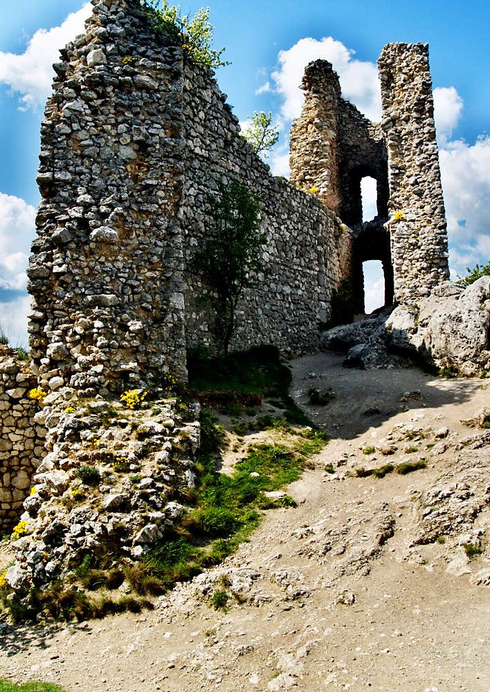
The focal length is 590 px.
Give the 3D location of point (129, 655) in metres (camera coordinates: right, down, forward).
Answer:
(-1.28, 3.41, 6.64)

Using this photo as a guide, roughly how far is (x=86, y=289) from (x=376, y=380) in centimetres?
792

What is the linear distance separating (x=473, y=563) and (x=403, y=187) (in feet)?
55.7

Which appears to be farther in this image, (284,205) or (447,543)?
(284,205)

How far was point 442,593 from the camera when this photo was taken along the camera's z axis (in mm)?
7094

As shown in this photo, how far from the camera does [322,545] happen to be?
329 inches

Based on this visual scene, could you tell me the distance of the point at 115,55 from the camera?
12.5 metres

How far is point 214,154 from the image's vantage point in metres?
16.0

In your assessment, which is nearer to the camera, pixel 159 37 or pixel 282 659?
pixel 282 659

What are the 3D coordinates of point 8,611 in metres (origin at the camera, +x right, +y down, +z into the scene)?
(-3.11, 3.49, 7.92)

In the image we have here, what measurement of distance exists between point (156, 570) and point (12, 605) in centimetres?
192

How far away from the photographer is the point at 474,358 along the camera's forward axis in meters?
15.2

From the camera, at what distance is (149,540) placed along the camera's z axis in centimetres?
834

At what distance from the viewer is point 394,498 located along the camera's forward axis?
30.7 ft

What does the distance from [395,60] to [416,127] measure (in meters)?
3.33

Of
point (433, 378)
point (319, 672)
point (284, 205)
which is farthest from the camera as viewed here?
point (284, 205)

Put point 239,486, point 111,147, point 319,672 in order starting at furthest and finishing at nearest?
point 111,147, point 239,486, point 319,672

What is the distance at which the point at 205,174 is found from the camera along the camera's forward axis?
15.6 m

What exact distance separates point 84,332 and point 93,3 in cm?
741

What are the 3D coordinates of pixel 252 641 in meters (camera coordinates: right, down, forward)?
(0.09, 3.25, 6.62)

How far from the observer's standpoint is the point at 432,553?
7.87 m

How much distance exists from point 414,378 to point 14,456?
1000cm

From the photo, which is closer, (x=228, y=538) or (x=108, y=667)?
(x=108, y=667)
